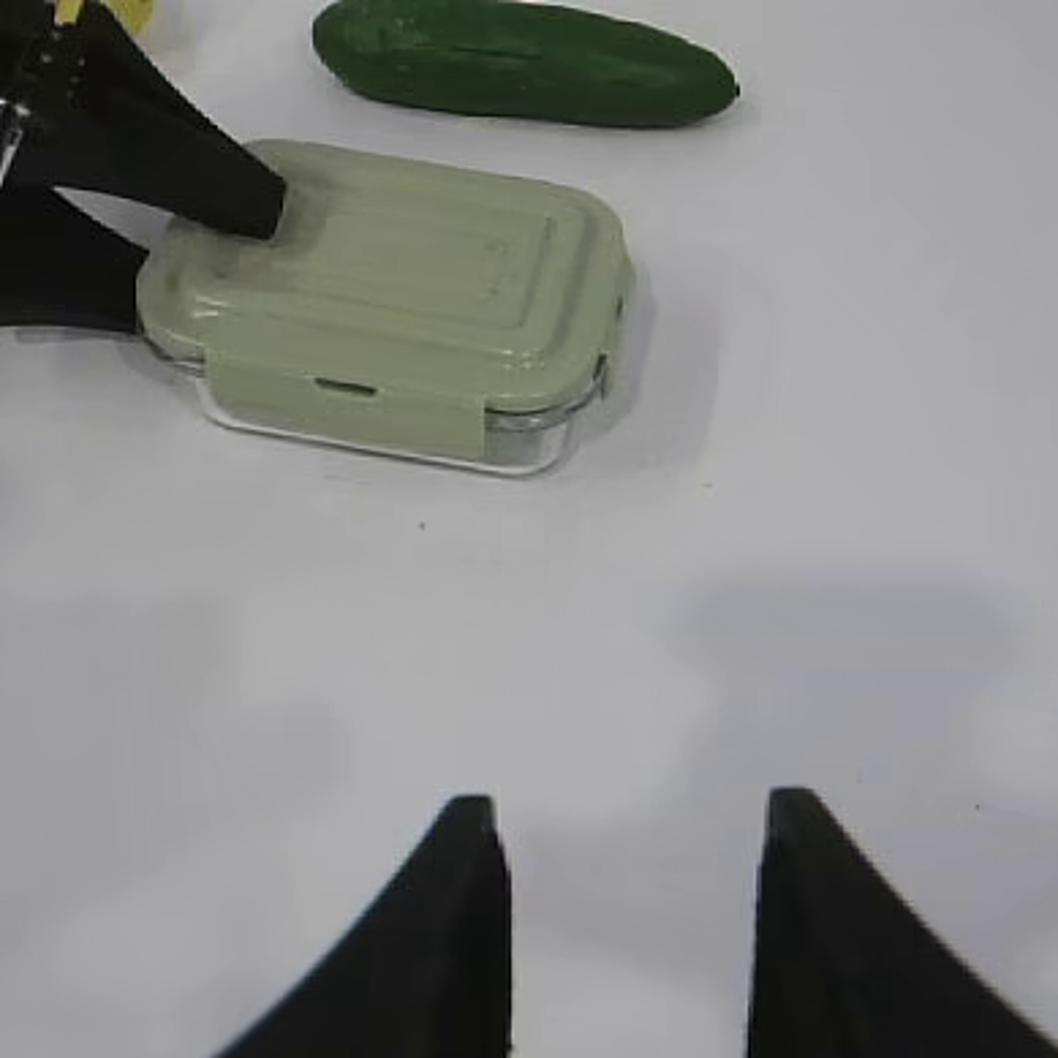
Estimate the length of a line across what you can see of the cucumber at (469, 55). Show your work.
Real span ≈ 17.3 cm
Endpoints: (313, 42), (733, 79)
Span in the image = √((733 − 313)² + (79 − 42)²) = 422 px
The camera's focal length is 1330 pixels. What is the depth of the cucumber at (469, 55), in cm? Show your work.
Depth = focal length × real span / span in the image = 1330 × 17.3 / 422 = 54.5 cm
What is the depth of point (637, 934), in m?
0.358
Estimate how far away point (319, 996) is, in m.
0.085
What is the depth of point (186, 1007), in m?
0.339
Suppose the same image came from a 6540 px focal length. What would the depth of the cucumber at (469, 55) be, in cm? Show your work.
Depth = focal length × real span / span in the image = 6540 × 17.3 / 422 = 268.1 cm
